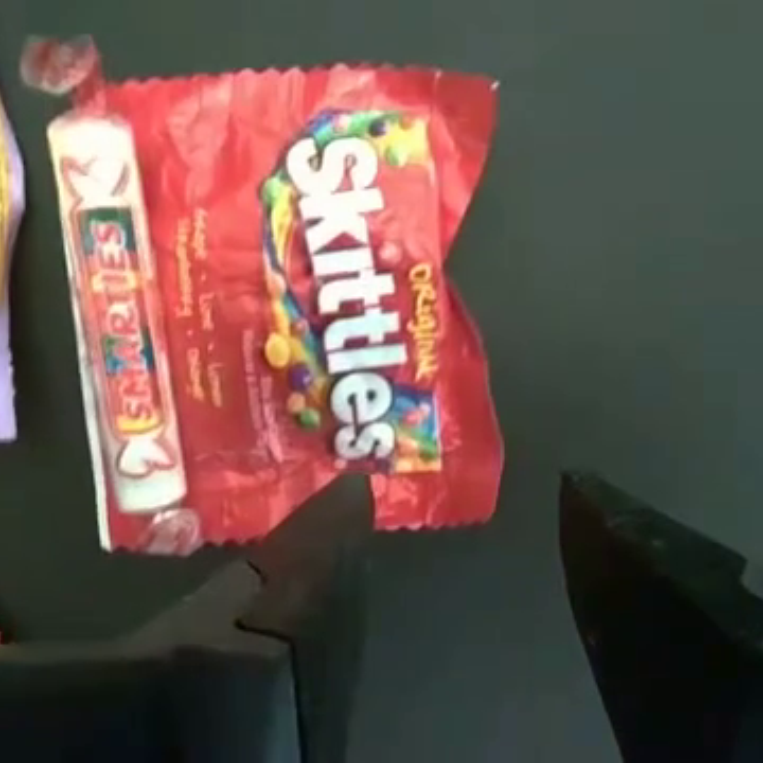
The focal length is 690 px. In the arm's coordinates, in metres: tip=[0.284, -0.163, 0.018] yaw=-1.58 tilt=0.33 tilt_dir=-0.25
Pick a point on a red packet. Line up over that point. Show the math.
Red packet: at (310, 168)
Where the gripper would land: (462, 487)
Offset right in the picture ≈ -0.025 m
Offset up in the picture ≈ 0.054 m
Picture right, in the arm's axes = (cos(yaw), sin(yaw)) = (cos(-1.58), sin(-1.58)) = (-0.009, -1.000)
Picture up, in the arm's axes = (-sin(yaw), cos(yaw)) = (1.000, -0.009)
Move = offset right × picture right + offset up × picture up = -0.025 × (-0.009, -1.000) + 0.054 × (1.000, -0.009) = (0.054, 0.025) m
New position = tip + move = (0.284, -0.163) + (0.054, 0.025) = (0.338, -0.138) m
Length of the move = √(0.054² + 0.025²) = 0.060 m
Already lined up (within 0.02 m)? 0.060 ≥ 0.02, so no
